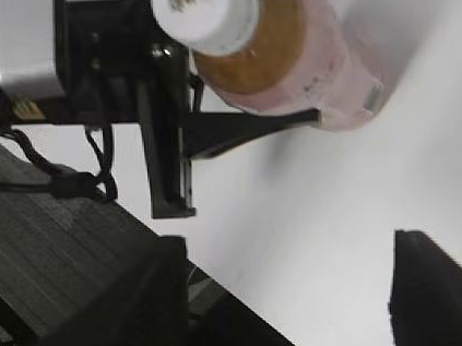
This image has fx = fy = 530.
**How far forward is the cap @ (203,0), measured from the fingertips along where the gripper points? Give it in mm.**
The cap @ (203,0) is 84 millimeters ahead.

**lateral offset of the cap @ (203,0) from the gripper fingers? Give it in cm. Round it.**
Roughly 3 centimeters left.

